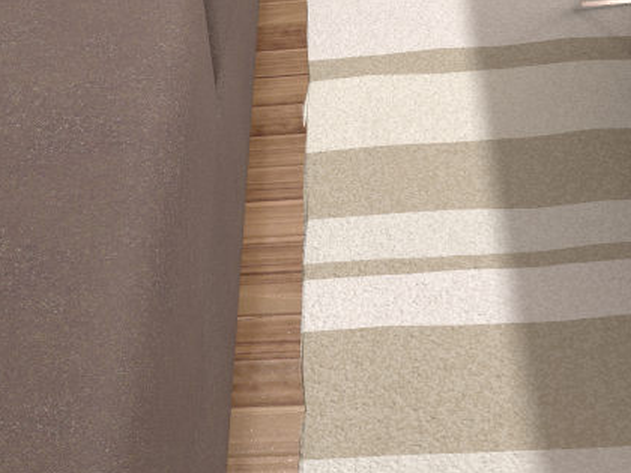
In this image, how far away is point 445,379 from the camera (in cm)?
171

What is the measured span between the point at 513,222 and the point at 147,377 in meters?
1.02

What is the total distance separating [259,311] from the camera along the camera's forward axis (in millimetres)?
1843

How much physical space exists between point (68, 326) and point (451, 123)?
1.22m

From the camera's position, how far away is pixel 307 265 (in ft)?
6.25

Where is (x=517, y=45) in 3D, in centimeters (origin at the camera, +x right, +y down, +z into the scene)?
(34, -32, 231)

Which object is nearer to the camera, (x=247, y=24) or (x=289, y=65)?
(x=247, y=24)

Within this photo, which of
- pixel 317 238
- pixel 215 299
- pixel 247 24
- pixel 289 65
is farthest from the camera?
pixel 289 65

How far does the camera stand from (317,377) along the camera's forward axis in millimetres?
1730

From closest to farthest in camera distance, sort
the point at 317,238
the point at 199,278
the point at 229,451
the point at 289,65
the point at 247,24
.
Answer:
the point at 199,278 < the point at 229,451 < the point at 317,238 < the point at 247,24 < the point at 289,65

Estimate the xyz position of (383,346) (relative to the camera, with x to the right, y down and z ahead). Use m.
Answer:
(0.09, 0.15, 1.77)

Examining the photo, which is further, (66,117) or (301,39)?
(301,39)

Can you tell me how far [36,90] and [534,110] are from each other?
1.08 meters

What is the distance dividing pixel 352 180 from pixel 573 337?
459mm

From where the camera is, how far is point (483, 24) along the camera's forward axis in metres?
2.36

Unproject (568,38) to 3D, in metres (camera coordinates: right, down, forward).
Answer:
(0.42, -0.33, 2.31)

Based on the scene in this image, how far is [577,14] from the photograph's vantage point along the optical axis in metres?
2.36

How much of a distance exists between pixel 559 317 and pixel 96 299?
0.89 meters

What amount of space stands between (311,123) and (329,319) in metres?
0.47

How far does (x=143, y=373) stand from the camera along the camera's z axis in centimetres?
102

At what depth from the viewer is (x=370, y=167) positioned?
6.80 ft

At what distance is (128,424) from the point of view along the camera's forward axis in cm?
97

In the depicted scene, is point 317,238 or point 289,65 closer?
point 317,238
